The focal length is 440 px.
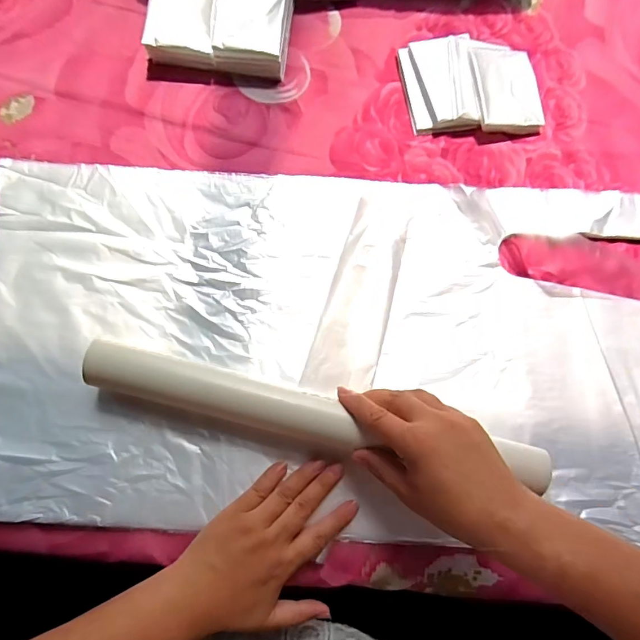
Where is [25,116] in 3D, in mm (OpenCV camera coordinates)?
(-271, -185, 404)

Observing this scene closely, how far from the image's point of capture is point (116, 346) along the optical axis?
1.073ft

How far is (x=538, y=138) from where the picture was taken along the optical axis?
0.438 metres

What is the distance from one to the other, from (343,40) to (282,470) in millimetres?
404

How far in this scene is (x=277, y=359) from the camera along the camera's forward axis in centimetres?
36.6

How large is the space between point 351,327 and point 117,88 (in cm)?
31.4

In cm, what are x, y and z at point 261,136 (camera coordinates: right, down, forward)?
(-5.7, -16.7, 42.4)

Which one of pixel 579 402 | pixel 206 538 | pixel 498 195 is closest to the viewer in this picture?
pixel 206 538

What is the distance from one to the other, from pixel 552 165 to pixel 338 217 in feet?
0.677

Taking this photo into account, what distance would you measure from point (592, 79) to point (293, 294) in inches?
13.95

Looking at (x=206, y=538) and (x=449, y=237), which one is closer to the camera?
(x=206, y=538)

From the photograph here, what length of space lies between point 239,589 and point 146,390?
16.2cm

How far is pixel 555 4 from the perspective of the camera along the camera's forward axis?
0.476 metres

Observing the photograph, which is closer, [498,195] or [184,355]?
[184,355]

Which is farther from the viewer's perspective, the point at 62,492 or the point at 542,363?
the point at 542,363

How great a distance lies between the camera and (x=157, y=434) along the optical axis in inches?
13.45

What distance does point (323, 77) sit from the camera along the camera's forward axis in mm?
438

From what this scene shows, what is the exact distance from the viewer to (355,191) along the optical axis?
397 mm

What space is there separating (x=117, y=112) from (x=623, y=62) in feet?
1.581

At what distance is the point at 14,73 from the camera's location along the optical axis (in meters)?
0.412

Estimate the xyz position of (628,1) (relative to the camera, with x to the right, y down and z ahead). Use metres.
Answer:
(0.298, -0.305, 0.483)

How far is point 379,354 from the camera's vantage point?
372mm

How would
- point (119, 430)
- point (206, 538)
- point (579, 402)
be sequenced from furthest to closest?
point (579, 402) → point (119, 430) → point (206, 538)
